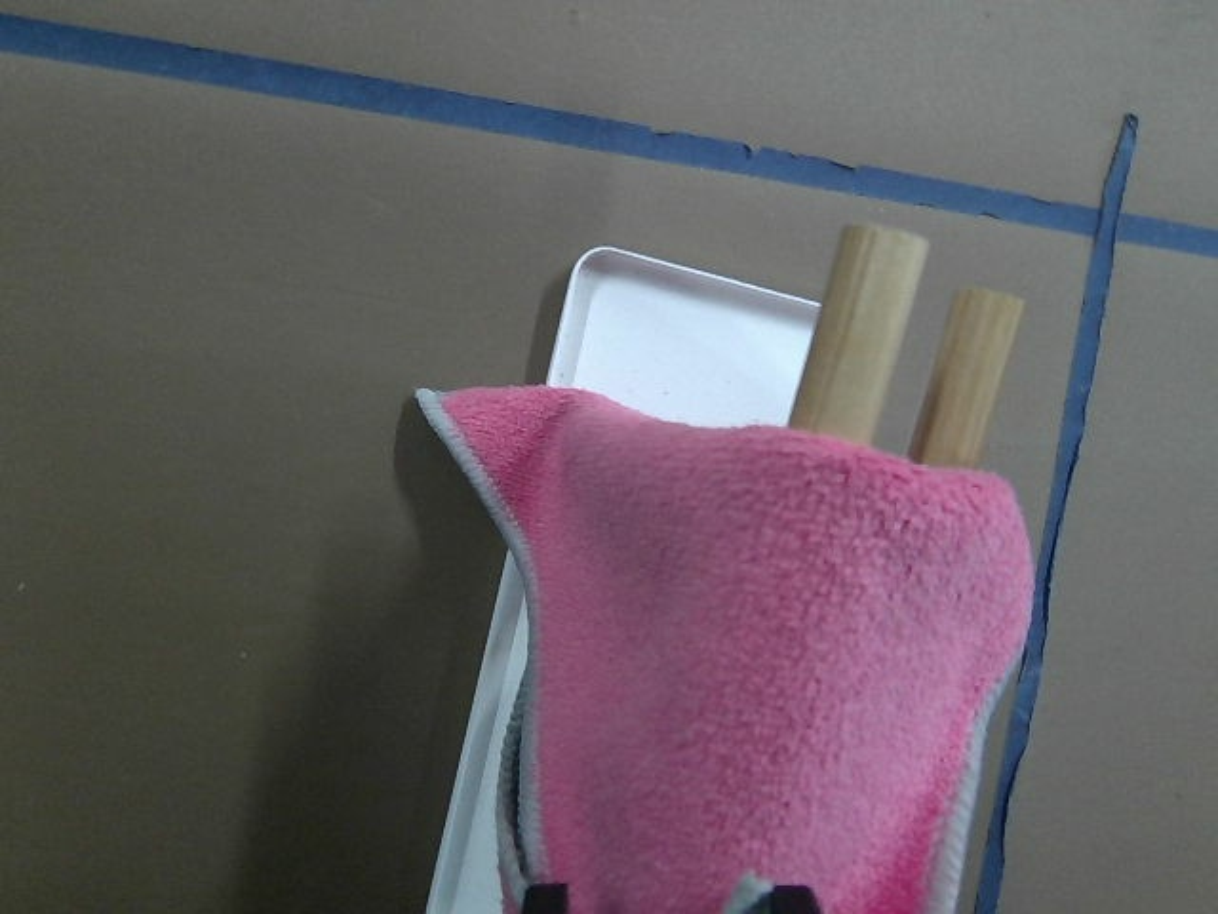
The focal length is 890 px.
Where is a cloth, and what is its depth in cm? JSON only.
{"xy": [781, 614], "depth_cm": 15.2}
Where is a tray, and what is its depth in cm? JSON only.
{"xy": [695, 347], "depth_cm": 29.0}
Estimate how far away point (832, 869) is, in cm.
15.6
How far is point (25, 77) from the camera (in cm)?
24.4
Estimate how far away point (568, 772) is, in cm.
18.4
